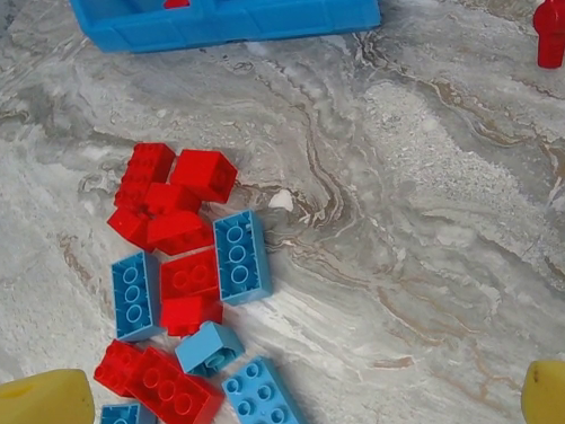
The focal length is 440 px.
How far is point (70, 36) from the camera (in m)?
0.561
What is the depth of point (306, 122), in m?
0.375
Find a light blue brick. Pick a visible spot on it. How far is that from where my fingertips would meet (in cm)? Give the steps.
Where the fingertips would meet: at (307, 386), depth ≈ 9.3 cm
Light blue brick: at (206, 351), depth ≈ 28.3 cm
Forward = object depth - fingertip depth = 28.3 - 9.3 = 19.0 cm
Right of the fingertips ≈ -6.3 cm
Down from the fingertips ≈ 5.0 cm
Distance = sqrt(forward^2 + right^2 + down^2) = sqrt(19.0^2 + (-6.3)^2 + 5.0^2) = 20.6 cm
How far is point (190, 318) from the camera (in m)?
0.298
